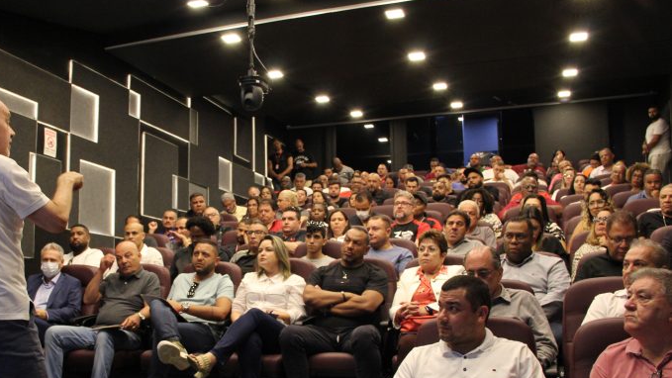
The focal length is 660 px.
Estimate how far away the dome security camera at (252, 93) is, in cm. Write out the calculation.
Endpoints: (253, 69), (253, 112)
Real span ~ 32.0 cm
Span in the image = 112 - 69 = 43 px
Distance from the camera = focal length * real span / span in the image = 660 * 32.0 / 43 = 491.2 cm
